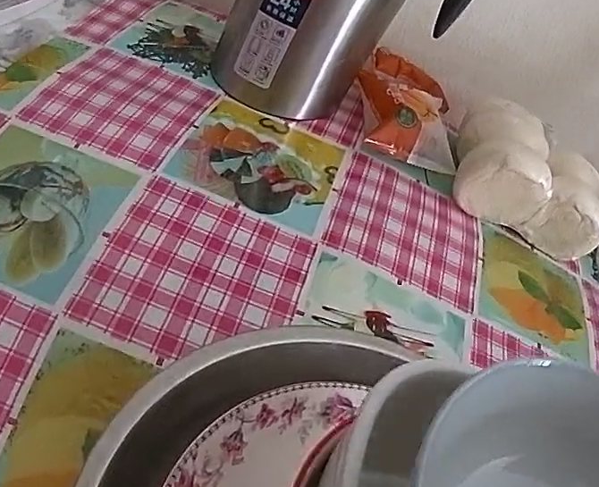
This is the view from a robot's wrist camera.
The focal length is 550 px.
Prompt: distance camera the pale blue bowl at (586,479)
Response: Around 139 mm.

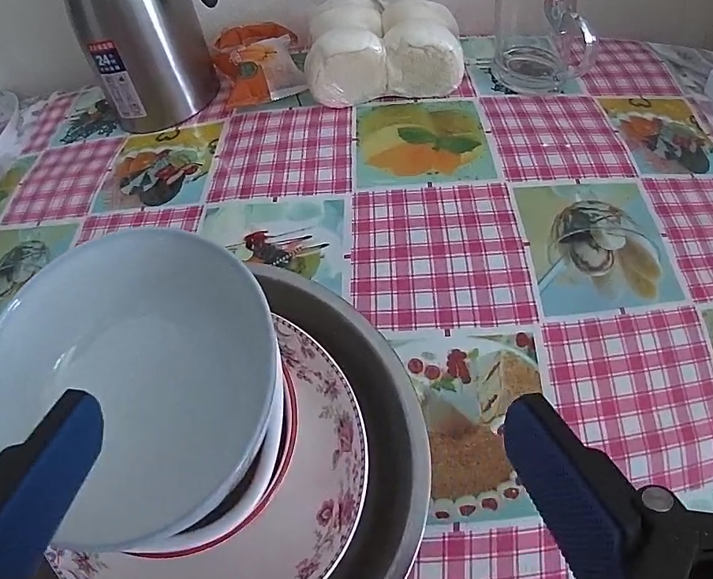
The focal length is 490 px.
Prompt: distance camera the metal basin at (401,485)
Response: Around 198 mm.

